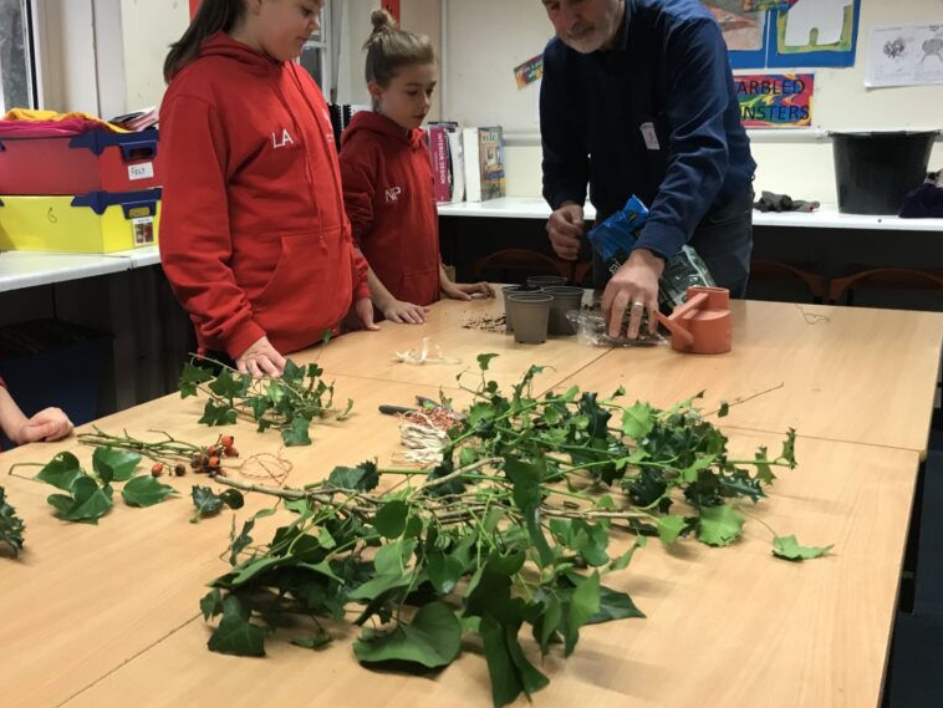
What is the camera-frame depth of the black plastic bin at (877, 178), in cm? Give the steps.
Opposite edges: (830, 134), (937, 134)
Real size parallel to the image plane: about 38.1 cm
Size in pixels = 937 - 830 = 107 px
Focal length: about 990 px
Distance from the camera = focal length * real size / size in pixels = 990 * 38.1 / 107 = 352.5 cm
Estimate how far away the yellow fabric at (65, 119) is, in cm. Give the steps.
Opposite edges: (1, 119), (124, 128)
Real size parallel to the image plane: about 37.2 cm
Size in pixels = sqrt((124 - 1)^2 + (128 - 119)^2) = 123 px
Distance from the camera = focal length * real size / size in pixels = 990 * 37.2 / 123 = 299.4 cm
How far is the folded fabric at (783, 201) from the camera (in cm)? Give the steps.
Opposite edges: (755, 202), (819, 204)
Real size parallel to the image plane: about 24.4 cm
Size in pixels = sqrt((819 - 755)^2 + (204 - 202)^2) = 64 px
Distance from the camera = focal length * real size / size in pixels = 990 * 24.4 / 64 = 377.4 cm
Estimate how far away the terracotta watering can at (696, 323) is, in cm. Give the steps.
Opposite edges: (657, 319), (732, 319)
Real size parallel to the image plane: about 14.1 cm
Size in pixels = 732 - 657 = 75 px
Distance from the camera = focal length * real size / size in pixels = 990 * 14.1 / 75 = 186.1 cm
